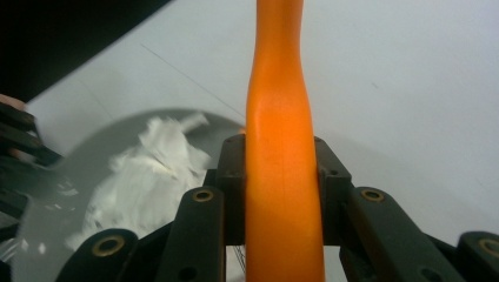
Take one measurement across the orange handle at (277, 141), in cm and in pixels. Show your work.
Physical size ≈ 2.3 cm
Endpoints: (246, 141), (313, 141)
Size in pixels = 313 − 246 = 67 px
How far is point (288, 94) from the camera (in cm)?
9.1
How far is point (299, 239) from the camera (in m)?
0.073
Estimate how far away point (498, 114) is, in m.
0.182
